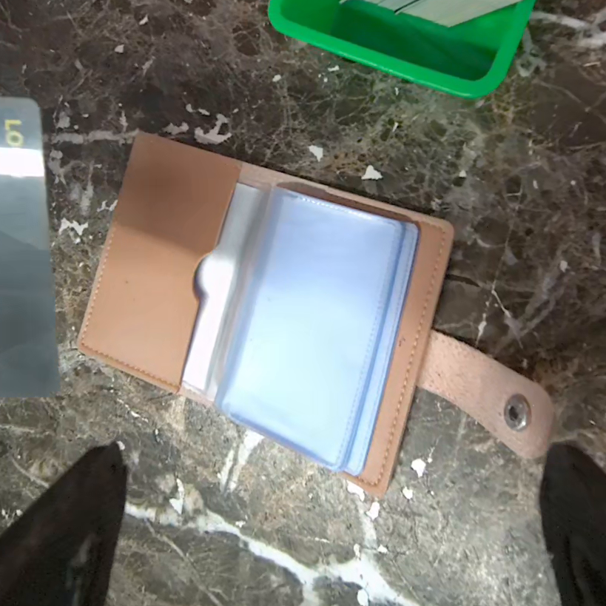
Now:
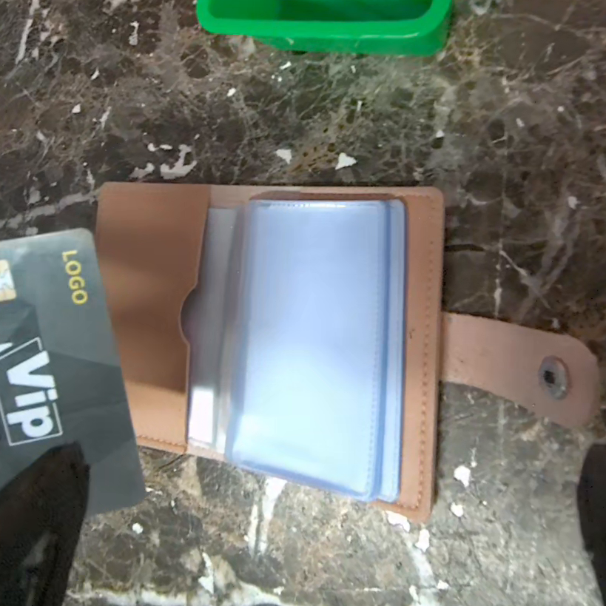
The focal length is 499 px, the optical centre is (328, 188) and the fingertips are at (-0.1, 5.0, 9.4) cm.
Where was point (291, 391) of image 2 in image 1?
[284, 362]
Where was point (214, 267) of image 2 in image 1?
[232, 237]
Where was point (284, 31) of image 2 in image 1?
[349, 53]
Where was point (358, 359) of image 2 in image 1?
[350, 352]
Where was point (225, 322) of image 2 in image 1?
[234, 288]
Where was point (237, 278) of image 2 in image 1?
[251, 252]
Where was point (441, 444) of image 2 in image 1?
[405, 437]
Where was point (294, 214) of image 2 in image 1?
[317, 211]
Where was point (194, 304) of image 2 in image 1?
[209, 265]
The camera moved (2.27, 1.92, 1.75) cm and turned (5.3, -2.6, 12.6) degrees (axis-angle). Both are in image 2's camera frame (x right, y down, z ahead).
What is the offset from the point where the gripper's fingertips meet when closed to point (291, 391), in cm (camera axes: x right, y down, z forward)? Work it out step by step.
In image 1: (284, 362)
Lens distortion: small
Corrected for the turn = (284, 362) rotated by (-5.3, 2.6, -12.6) degrees = (351, 418)
Parallax in x = 351 - 291 = 60 px
Pixels from centre = 351 - 328 = 23 px
Depth = (focal length × move right - pixels from centre × move ahead) / parallax = (499 × 2.27 - 23 × 1.75) / 60 = (1132.73 - 40.25) / 60 = 1092.48 / 60 = 18.2 cm
Right of the camera ≈ -1.3 cm
Down from the camera ≈ 6.9 cm
From the fingertips = (right, down, depth) - fingertips = (-1.3, 6.9, 18.2) - (-0.1, 5.0, 9.4) = (-1.2, 1.9, 8.8) cm
Between the fingers? no
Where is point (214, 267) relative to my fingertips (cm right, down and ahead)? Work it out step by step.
In image 1: (232, 237)
Lens distortion: small
Corrected for the turn = (232, 237) rotated by (-5.3, 2.6, -12.6) degrees = (272, 301)
Parallax in x = 272 - 214 = 58 px
Pixels from centre = 272 - 328 = -56 px
Depth = (focal length × move right - pixels from centre × move ahead) / parallax = (499 × 2.27 - (-56) × 1.75) / 58 = (1132.73 - (-98)) / 58 = 1230.73 / 58 = 21.2 cm
Right of the camera ≈ -4.8 cm
Down from the camera ≈ 3.1 cm
From the fingertips = (right, down, depth) - fingertips = (-4.8, 3.1, 21.2) - (-0.1, 5.0, 9.4) = (-4.7, -1.9, 11.8) cm
Between the fingers? no
